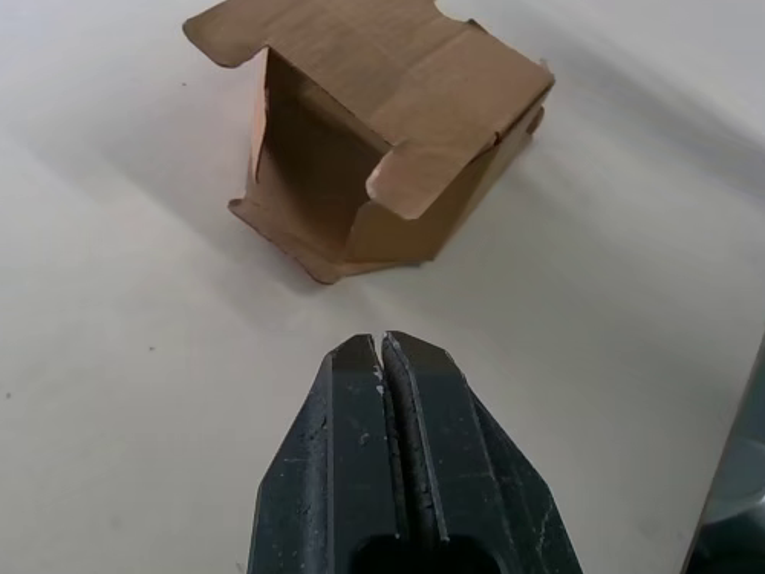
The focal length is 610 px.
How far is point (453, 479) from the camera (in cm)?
6.1
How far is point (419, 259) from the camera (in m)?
0.254
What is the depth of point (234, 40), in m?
0.207
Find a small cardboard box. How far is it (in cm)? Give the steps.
Pixel: (393, 114)
Endpoints: (221, 4), (472, 207)
Size in pixels = √((472 - 221)² + (207 - 4)²) = 323 px
Physical size ≈ 12.2 cm
Depth = focal length × physical size / size in pixels = 610 × 12.2 / 323 = 23.0 cm
